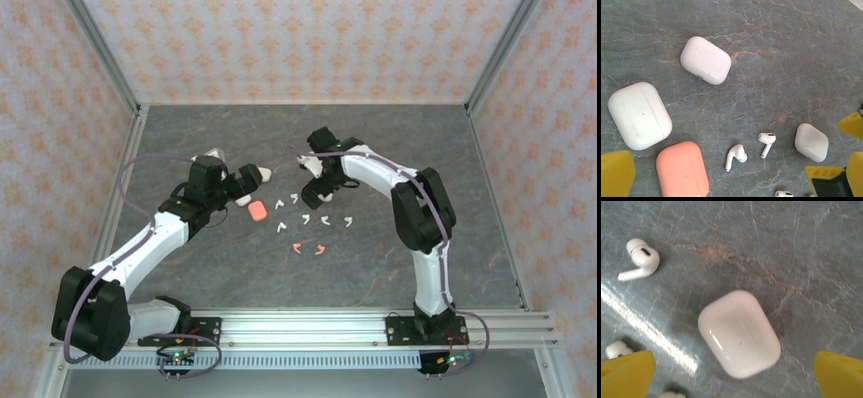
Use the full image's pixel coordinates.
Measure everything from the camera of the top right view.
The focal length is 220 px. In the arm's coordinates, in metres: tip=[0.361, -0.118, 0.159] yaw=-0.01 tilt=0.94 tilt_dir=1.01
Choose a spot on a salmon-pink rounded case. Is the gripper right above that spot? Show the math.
Salmon-pink rounded case: pixel (682, 174)
Spot straight below the gripper: (658, 156)
Offset right in the image ≈ 0.022 m
Offset up in the image ≈ -0.016 m
Image right, in the arm's axes = (cos(yaw), sin(yaw)) = (cos(-0.01), sin(-0.01)) = (1.000, -0.010)
Image up, in the arm's axes = (-sin(yaw), cos(yaw)) = (0.010, 1.000)
Move = offset right × image right + offset up × image up = 0.022 × (1.000, -0.010) + (-0.016) × (0.010, 1.000) = (0.022, -0.016) m
Goal = tip + move = (0.361, -0.118) + (0.022, -0.016) = (0.383, -0.134) m
Distance to move = √(0.022² + (-0.016)²) = 0.027 m
Lined up (within 0.02 m)? 0.027 ≥ 0.02, so no
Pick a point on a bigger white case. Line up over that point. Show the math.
Bigger white case: pixel (639, 114)
Spot straight below the gripper: (658, 156)
Offset right in the image ≈ -0.022 m
Offset up in the image ≈ 0.037 m
Image right, in the arm's axes = (cos(yaw), sin(yaw)) = (cos(-0.01), sin(-0.01)) = (1.000, -0.010)
Image up, in the arm's axes = (-sin(yaw), cos(yaw)) = (0.010, 1.000)
Move = offset right × image right + offset up × image up = -0.022 × (1.000, -0.010) + 0.037 × (0.010, 1.000) = (-0.022, 0.037) m
Goal = tip + move = (0.361, -0.118) + (-0.022, 0.037) = (0.339, -0.081) m
Distance to move = √((-0.022)² + 0.037²) = 0.043 m
Lined up to begin with (within 0.02 m)? 0.043 ≥ 0.02, so no
